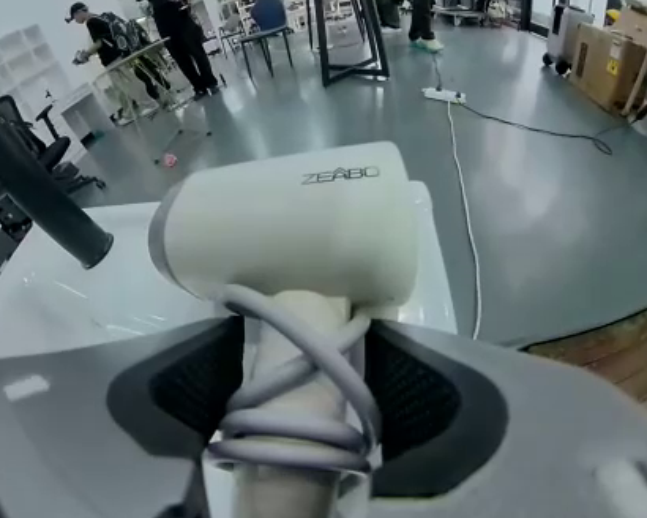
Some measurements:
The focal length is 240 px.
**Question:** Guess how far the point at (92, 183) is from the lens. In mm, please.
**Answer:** 1338

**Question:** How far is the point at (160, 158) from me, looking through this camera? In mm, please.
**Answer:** 1277

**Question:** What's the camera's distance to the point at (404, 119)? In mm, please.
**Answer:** 1012

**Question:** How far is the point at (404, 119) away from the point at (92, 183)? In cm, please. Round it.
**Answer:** 229

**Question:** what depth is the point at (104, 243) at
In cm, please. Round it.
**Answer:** 18

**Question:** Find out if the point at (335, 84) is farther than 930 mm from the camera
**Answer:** yes

